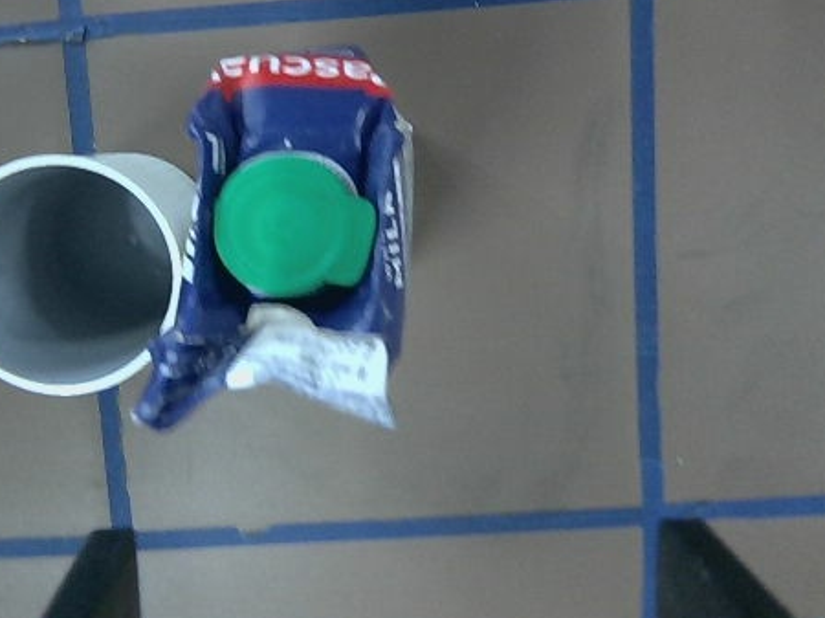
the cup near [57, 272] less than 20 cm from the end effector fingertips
no
